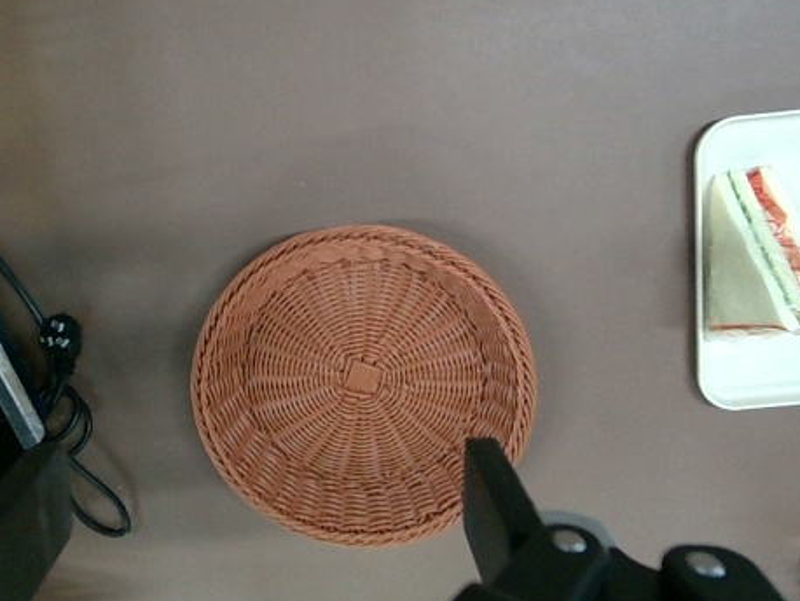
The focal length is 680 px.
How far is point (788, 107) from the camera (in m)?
0.569
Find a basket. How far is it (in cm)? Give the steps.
Location: (362, 350)
Opposite edges: (245, 498), (477, 266)
Span in the image = √((477 - 245)² + (498 - 266)²) = 328 px
Real span ≈ 29.1 cm
Depth = focal length × real span / span in the image = 680 × 29.1 / 328 = 60.3 cm
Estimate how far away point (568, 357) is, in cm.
61.8
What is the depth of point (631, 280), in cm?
60.3
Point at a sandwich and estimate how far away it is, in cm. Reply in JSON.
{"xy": [765, 287], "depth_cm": 51.7}
